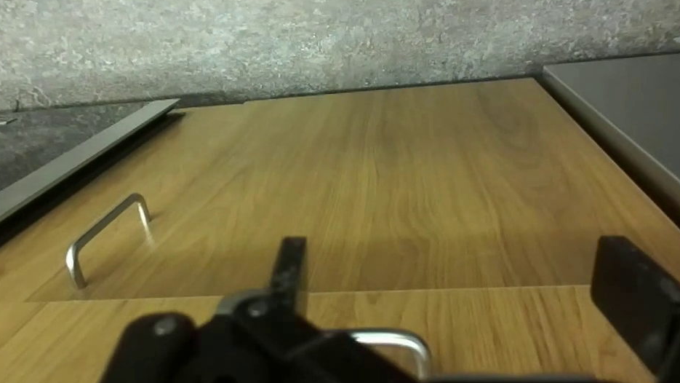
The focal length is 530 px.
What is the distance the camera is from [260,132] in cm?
70.4

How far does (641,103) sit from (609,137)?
7.8 centimetres

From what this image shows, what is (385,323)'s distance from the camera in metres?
0.273

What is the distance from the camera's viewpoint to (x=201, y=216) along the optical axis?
0.464m

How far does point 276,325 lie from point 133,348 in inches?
1.08

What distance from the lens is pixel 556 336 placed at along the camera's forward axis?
254mm

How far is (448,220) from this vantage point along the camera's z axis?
1.339 ft

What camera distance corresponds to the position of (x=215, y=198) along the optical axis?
502mm

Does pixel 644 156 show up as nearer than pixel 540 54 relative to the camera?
Yes

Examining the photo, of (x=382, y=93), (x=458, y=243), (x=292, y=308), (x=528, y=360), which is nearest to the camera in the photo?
(x=292, y=308)

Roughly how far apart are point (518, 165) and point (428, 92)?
1.020 feet

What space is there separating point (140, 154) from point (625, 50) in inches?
29.85

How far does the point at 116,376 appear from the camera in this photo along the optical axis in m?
0.095

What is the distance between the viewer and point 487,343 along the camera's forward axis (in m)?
0.254

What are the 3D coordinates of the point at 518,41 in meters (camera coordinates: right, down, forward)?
(0.297, -0.250, 0.888)

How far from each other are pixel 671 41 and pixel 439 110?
0.440m

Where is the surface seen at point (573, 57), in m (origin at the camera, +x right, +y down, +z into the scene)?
(0.388, -0.223, 0.883)

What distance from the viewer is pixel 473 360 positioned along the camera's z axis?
9.63 inches

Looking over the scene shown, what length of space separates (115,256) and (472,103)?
0.487 metres

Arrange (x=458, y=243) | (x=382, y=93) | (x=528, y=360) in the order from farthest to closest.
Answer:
(x=382, y=93) → (x=458, y=243) → (x=528, y=360)

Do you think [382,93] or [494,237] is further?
[382,93]

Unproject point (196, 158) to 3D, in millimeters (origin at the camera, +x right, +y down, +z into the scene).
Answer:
(-168, -39, 628)

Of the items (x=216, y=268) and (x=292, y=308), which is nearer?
(x=292, y=308)
